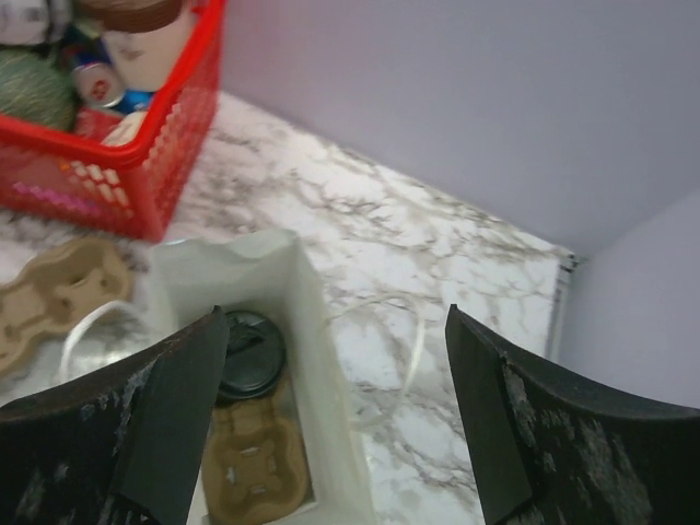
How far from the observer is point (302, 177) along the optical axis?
68.0 cm

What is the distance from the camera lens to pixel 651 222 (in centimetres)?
61.1

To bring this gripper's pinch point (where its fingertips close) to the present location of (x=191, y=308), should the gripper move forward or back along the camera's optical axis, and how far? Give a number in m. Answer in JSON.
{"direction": "forward", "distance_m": 0.243}

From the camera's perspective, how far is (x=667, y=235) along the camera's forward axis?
57.0cm

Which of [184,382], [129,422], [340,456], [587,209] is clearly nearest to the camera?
[129,422]

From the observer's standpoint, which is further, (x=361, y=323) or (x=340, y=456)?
(x=361, y=323)

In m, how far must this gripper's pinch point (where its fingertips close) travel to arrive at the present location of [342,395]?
0.171

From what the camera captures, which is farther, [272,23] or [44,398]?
[272,23]

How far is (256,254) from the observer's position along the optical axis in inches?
13.50

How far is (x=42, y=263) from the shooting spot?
1.597ft

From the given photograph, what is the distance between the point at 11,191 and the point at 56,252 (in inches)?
3.49

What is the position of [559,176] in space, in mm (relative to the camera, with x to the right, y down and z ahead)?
(297, -127, 614)

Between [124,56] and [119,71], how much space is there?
0.027 metres

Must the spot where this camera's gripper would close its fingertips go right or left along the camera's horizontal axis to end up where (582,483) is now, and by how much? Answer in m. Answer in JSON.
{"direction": "right", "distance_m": 0.040}

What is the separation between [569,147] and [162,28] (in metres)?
0.523

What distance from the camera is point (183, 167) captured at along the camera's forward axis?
22.70 inches

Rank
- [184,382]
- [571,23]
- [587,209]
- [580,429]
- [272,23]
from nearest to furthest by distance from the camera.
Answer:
[580,429] → [184,382] → [571,23] → [272,23] → [587,209]

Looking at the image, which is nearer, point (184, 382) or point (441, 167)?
point (184, 382)

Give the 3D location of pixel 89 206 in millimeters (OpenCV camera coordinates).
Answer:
(-306, -68, 493)

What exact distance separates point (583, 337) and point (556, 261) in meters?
0.133

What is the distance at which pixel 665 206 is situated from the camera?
0.586 meters

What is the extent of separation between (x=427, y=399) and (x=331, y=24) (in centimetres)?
50.5

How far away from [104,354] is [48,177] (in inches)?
8.41

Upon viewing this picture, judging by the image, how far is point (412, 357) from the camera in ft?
1.925

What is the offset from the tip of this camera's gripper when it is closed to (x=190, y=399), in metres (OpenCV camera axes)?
(-0.038, 0.017, -0.034)

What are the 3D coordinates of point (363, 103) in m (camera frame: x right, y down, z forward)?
(0.016, -0.240, 0.636)

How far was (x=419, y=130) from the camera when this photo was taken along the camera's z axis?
0.639 m
